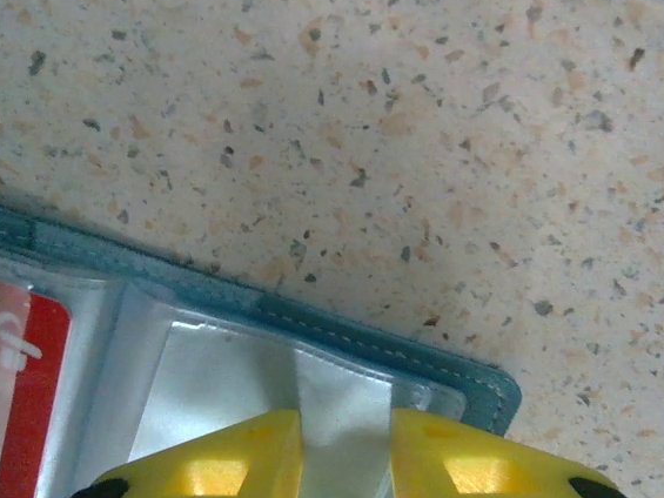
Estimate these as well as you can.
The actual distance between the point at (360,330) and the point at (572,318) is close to 4 cm.
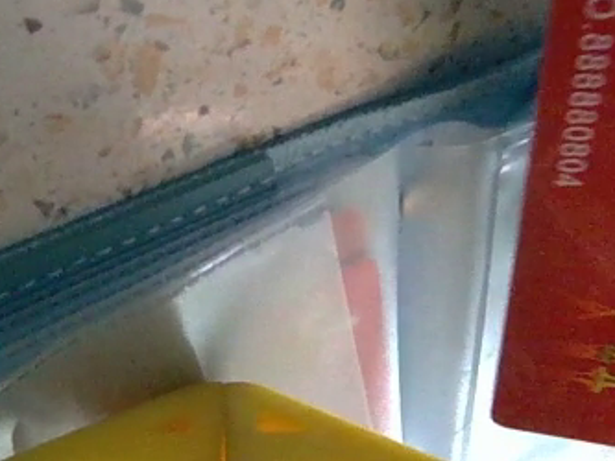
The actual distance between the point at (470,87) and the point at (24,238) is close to 6 cm.
